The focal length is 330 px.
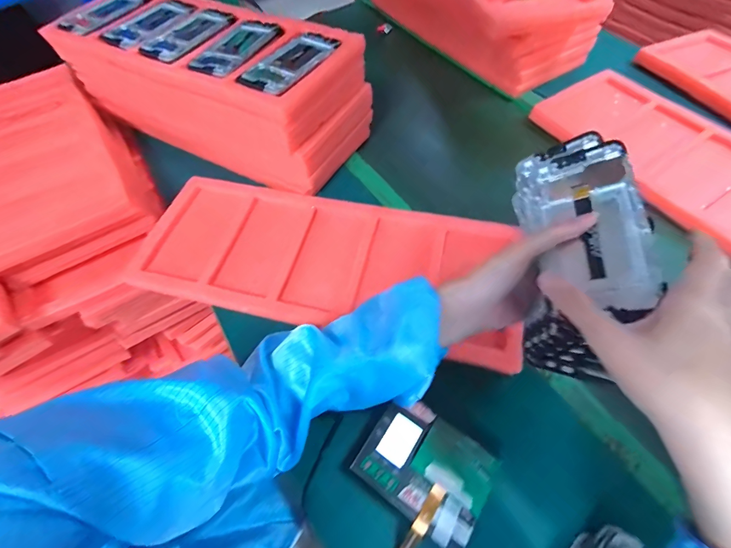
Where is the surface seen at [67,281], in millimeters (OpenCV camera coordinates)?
(-474, 12, 530)

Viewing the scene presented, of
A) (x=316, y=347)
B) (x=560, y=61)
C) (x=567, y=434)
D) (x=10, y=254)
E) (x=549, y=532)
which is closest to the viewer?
(x=316, y=347)

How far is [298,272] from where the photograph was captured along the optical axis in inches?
18.95

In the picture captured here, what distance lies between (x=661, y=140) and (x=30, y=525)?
2.784 ft

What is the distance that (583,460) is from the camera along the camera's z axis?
35.6 cm

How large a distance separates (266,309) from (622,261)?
0.395 metres

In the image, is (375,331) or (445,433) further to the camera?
(445,433)

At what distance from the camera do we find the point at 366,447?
34.9cm

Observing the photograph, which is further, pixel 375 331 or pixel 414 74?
pixel 414 74

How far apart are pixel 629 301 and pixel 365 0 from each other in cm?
106.6

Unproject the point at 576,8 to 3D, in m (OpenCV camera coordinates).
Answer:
(0.367, -0.461, 0.578)

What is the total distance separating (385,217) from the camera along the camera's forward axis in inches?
20.58

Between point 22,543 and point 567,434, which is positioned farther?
point 567,434

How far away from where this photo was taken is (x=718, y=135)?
22.09 inches

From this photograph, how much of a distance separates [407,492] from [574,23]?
31.00 inches

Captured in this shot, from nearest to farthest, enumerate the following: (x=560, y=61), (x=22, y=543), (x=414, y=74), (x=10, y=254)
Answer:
(x=22, y=543) → (x=10, y=254) → (x=560, y=61) → (x=414, y=74)

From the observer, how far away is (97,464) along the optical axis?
19.3 cm

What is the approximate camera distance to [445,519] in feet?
1.036

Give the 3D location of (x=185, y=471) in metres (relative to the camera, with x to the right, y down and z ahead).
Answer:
(-0.119, 0.131, 0.221)

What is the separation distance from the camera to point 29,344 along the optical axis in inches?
19.24

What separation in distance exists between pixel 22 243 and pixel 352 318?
1.529 ft

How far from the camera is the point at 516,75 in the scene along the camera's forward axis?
664 mm

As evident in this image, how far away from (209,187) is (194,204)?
0.134ft
